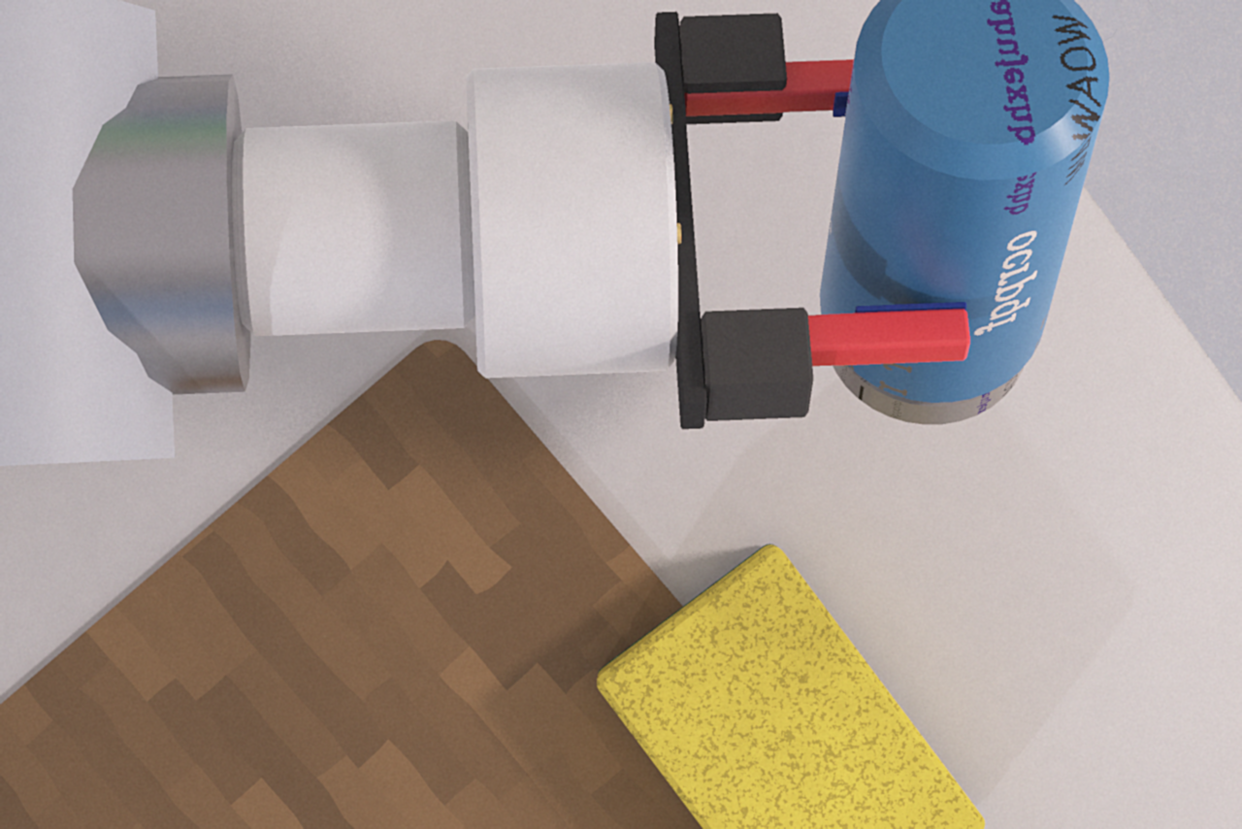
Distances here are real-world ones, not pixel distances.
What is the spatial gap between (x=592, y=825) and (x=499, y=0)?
247 mm

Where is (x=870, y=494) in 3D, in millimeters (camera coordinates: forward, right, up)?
(1046, 74, -24)

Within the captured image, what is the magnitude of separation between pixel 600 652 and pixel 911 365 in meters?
0.181

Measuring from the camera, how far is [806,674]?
3.317 feet

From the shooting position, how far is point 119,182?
33.15 inches

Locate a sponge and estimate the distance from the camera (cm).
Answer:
(776, 714), 101.1 cm

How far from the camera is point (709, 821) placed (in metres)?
1.011

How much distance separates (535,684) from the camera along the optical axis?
1.043 m

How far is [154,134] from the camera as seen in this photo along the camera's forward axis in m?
0.848

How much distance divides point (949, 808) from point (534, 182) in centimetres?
26.3

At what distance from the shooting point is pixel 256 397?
41.19 inches

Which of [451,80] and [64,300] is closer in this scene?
[64,300]

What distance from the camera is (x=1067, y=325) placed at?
1.046 m

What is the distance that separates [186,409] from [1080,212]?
27.2cm

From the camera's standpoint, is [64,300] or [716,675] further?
[716,675]

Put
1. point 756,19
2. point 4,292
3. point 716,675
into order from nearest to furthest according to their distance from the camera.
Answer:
point 4,292
point 756,19
point 716,675

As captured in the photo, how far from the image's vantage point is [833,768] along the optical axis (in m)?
1.011

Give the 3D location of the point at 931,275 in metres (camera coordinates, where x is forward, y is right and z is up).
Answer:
(0.861, 0.076, 0.034)
